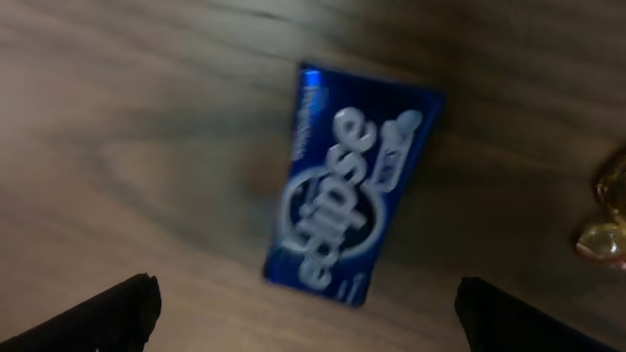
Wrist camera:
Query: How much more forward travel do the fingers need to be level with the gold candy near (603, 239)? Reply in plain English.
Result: 0.5 inches.
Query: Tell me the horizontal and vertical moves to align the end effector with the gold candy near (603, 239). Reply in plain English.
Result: Roughly 3.9 inches right and 0.2 inches up.
